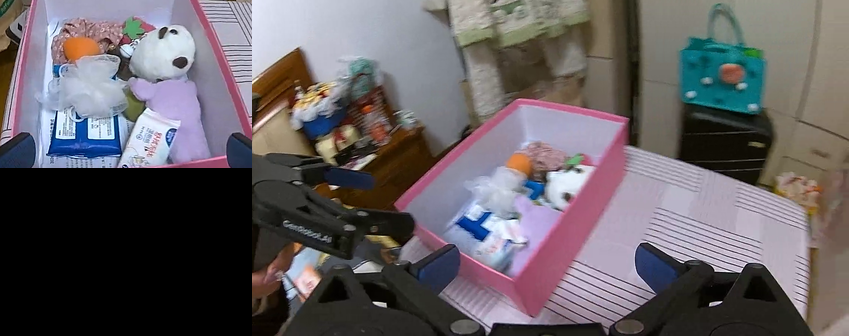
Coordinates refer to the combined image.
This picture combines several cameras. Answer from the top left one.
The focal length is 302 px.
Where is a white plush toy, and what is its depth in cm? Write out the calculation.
Pixel: (167, 55)
Edge pixels: (129, 57), (195, 50)
Span in the image = √((195 − 129)² + (57 − 50)²) = 66 px
Actual span ≈ 8.4 cm
Depth = focal length × actual span / span in the image = 302 × 8.4 / 66 = 38.4 cm
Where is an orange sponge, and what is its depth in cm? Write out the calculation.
Pixel: (80, 49)
Edge pixels: (63, 52), (96, 42)
Span in the image = √((96 − 63)² + (52 − 42)²) = 34 px
Actual span ≈ 4.4 cm
Depth = focal length × actual span / span in the image = 302 × 4.4 / 34 = 39.1 cm
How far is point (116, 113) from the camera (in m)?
0.34
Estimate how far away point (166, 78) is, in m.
0.36
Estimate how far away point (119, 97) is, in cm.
33.2
